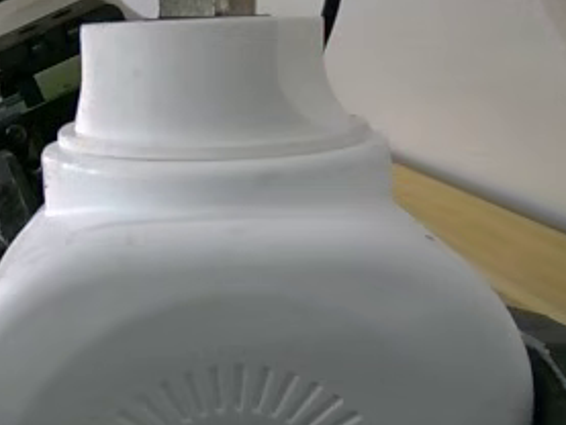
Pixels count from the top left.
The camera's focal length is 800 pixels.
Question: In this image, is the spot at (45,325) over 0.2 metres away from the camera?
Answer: No.

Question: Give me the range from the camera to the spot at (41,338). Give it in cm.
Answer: 6.9

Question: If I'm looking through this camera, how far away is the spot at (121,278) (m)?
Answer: 0.070

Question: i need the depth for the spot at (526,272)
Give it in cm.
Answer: 52.7

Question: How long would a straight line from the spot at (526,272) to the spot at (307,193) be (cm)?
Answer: 47.5

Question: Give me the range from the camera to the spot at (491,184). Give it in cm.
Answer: 58.1

